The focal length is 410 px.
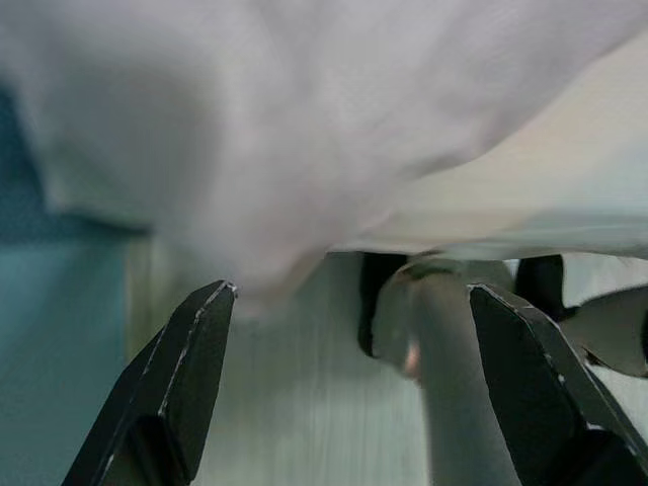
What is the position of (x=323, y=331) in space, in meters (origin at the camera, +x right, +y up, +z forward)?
(-0.003, -0.134, 0.610)

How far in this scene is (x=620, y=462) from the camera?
0.064 metres

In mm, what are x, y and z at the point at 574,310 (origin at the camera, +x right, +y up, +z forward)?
(291, -81, 477)

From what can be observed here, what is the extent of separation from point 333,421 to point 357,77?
0.627m

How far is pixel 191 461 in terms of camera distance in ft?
0.261

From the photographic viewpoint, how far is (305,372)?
2.026ft

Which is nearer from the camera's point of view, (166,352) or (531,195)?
(166,352)

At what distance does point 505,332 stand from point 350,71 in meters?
0.073

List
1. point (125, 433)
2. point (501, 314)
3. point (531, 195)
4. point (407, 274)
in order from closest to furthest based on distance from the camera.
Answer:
point (125, 433) → point (501, 314) → point (531, 195) → point (407, 274)

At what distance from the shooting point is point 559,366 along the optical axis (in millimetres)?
74

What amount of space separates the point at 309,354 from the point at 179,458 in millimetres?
556

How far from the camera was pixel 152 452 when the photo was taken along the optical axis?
0.226 ft

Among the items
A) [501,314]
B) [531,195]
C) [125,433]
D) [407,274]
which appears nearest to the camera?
[125,433]

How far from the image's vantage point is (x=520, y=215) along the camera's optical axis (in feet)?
0.645

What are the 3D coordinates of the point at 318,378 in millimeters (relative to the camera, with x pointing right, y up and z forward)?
(-11, -207, 622)

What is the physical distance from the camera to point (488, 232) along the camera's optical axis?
0.205 metres

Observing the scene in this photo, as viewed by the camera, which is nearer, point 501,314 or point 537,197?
point 501,314

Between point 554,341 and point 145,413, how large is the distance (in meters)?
0.075

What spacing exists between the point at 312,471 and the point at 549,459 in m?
0.656

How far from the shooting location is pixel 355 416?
0.644 m

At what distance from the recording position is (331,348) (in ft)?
2.023

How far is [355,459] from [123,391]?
0.672 m

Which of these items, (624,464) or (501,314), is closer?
(624,464)
